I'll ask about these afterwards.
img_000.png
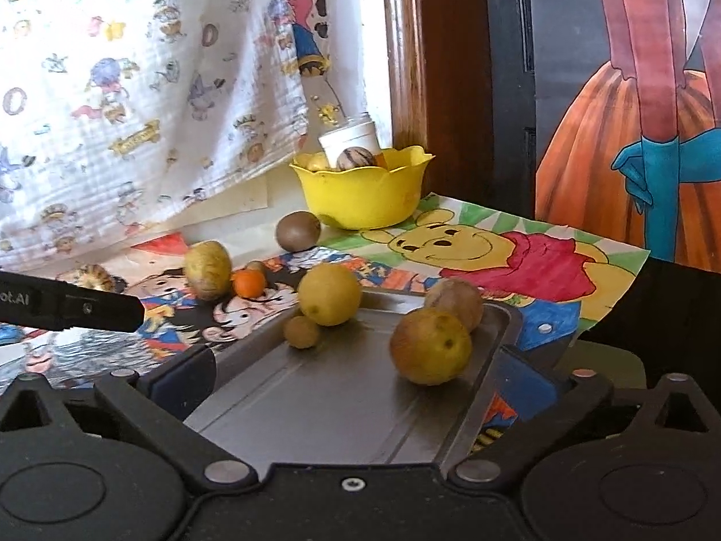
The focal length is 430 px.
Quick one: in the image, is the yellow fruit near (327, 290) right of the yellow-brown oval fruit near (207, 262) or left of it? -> Right
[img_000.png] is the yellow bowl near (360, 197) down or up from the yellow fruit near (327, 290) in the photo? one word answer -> Up
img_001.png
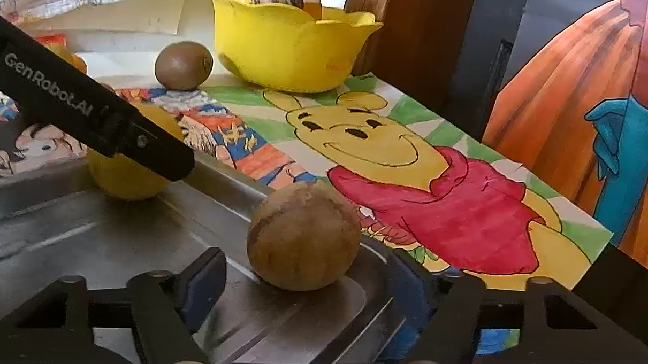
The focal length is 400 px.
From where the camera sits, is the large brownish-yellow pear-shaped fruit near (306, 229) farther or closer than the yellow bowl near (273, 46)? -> Closer
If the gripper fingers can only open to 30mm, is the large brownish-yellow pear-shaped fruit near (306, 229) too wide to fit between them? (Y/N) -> Y
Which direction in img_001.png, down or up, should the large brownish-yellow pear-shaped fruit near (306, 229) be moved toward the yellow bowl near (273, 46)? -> Up
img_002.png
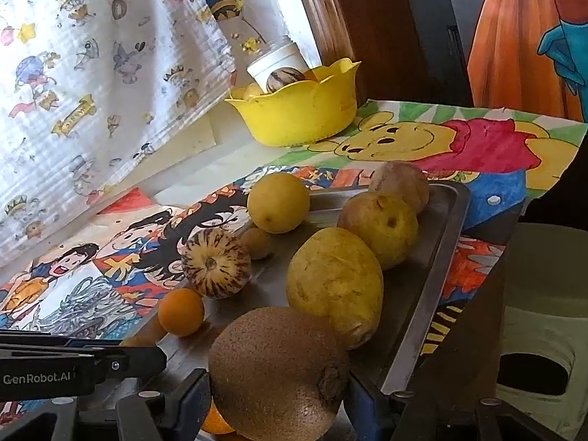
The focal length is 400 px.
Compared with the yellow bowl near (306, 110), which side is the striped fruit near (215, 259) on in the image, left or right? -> Left
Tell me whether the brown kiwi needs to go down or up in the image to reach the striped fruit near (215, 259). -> Up
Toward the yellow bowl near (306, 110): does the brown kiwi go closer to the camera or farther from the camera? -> Farther
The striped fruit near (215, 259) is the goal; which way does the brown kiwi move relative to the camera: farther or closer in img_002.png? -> Farther
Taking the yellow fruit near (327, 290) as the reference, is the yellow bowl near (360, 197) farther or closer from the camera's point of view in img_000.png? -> Farther
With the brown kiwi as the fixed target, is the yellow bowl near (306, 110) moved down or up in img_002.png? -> Down
